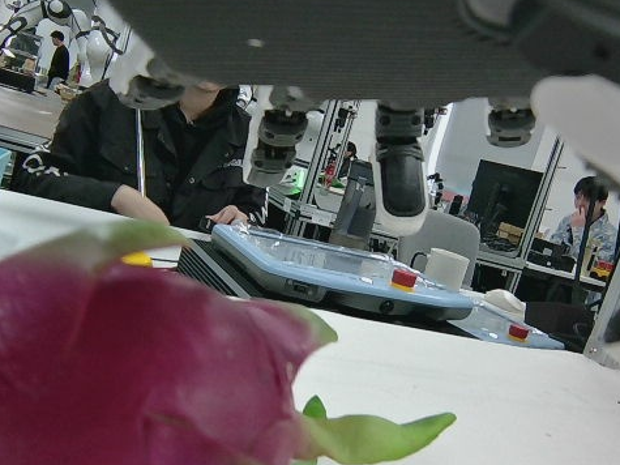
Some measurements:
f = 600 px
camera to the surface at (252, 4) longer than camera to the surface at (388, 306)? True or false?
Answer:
false
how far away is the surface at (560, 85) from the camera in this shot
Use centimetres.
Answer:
7.8 centimetres, roughly.
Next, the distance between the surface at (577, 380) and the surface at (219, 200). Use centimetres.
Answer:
It comes to 102.3 centimetres.
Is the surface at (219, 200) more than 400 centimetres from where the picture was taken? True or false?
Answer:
false
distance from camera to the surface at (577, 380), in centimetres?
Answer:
58.8 centimetres from the camera.
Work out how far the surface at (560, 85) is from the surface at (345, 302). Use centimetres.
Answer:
I get 59.5 centimetres.
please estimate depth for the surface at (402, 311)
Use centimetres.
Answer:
I'd estimate 70.4 centimetres.
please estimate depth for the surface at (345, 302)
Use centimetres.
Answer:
About 66.5 centimetres.
